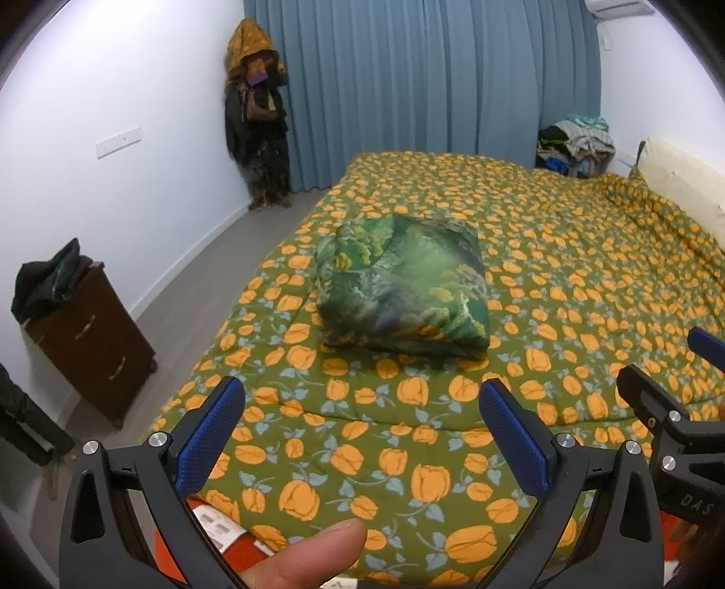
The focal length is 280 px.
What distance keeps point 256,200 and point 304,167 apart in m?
0.54

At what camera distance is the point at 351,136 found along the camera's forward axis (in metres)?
2.08

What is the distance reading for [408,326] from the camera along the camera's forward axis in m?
0.36

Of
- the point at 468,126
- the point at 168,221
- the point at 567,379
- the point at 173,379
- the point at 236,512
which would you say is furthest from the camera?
the point at 468,126

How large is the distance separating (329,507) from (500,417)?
0.26 metres

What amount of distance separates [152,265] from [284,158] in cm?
134.7

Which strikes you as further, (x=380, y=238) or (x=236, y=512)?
(x=380, y=238)

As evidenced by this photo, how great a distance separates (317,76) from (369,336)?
7.810ft

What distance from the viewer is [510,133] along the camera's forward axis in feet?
5.60

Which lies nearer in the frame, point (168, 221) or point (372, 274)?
point (372, 274)

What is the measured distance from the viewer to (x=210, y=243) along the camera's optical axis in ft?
6.31

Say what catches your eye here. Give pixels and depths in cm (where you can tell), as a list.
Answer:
- bed (567, 253): 62.0 cm
- green patterned garment (403, 289): 37.6 cm
- dark wooden nightstand (94, 344)

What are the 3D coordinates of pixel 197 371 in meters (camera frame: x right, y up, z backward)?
(-0.284, -0.125, -0.425)

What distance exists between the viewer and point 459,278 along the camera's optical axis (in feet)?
1.34

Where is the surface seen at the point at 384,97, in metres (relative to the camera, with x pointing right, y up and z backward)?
(0.215, 1.639, -1.797)

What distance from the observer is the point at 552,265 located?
1.884 ft

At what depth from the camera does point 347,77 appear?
5.667ft

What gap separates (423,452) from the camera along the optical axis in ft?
0.95
